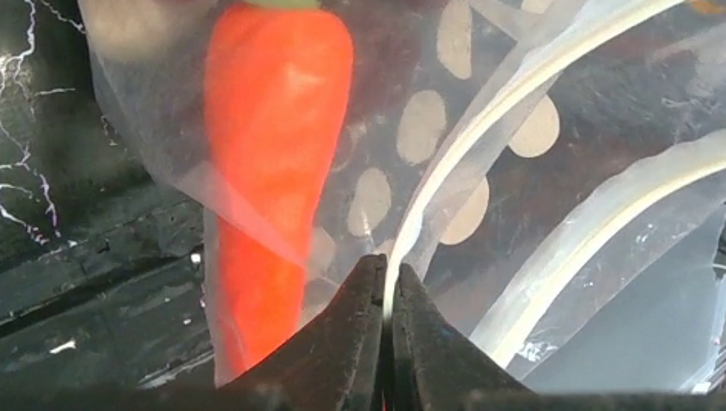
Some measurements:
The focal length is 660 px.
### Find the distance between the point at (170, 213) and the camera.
34.6 cm

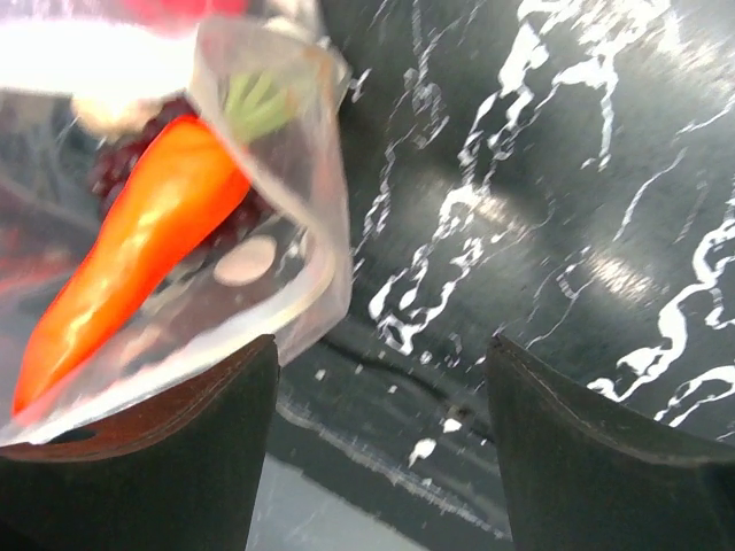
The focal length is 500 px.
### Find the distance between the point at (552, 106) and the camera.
24.5 cm

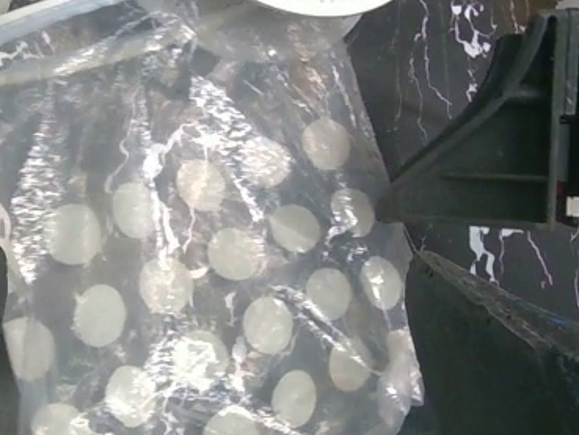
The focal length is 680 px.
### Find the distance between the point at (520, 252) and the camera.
47.2 cm

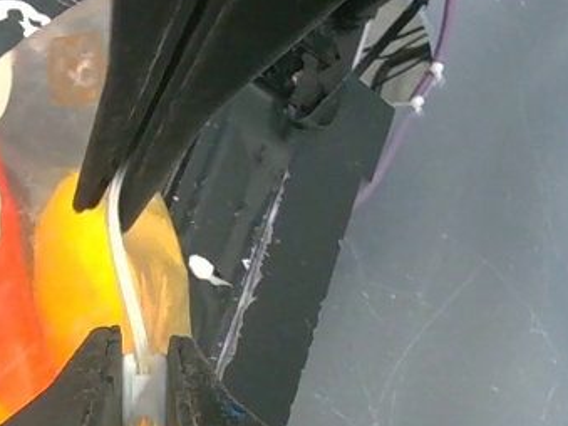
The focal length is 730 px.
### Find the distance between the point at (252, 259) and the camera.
43.9 cm

